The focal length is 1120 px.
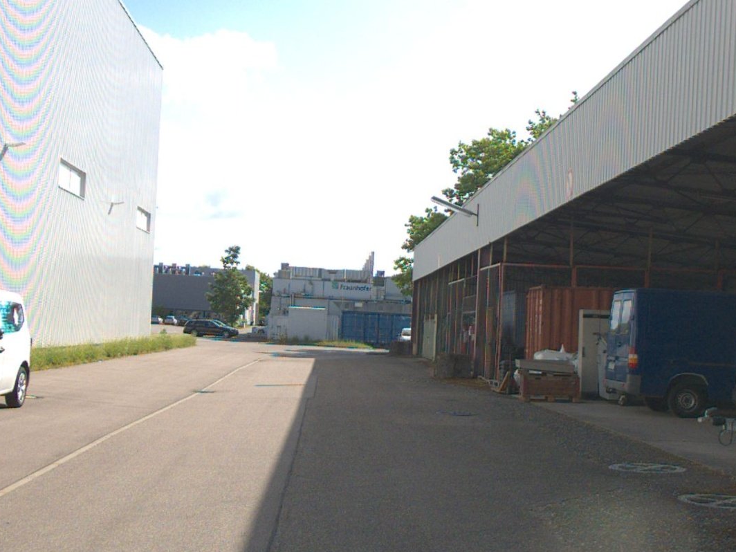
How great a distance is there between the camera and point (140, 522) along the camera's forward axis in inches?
336

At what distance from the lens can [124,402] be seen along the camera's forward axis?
20325mm

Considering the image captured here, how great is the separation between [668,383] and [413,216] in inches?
2037

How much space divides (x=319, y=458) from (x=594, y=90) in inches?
403

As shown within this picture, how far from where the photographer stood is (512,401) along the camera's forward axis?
77.8 ft

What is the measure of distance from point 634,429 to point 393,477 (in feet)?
23.9

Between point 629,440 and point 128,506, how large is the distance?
8671 millimetres

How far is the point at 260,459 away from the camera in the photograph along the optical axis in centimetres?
1253

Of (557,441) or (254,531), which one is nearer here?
(254,531)

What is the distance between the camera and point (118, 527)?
8.30 m

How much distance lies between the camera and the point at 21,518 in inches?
336

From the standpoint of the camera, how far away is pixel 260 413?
18879mm

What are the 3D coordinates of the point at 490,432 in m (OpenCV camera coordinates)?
(1.81, 2.22, 16.60)

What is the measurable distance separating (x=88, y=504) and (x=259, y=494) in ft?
5.13

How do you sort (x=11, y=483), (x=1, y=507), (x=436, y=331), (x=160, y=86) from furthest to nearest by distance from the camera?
(x=160, y=86)
(x=436, y=331)
(x=11, y=483)
(x=1, y=507)

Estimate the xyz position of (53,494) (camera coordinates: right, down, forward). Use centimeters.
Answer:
(-284, 188, 990)

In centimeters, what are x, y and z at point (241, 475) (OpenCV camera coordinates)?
(-130, 194, 1129)

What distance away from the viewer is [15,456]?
39.6 ft

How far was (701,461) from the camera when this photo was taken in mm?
13393

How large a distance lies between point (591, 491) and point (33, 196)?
28502mm

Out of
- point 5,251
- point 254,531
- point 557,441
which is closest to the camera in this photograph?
point 254,531

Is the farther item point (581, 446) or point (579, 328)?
point (579, 328)

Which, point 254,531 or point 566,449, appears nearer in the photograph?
point 254,531
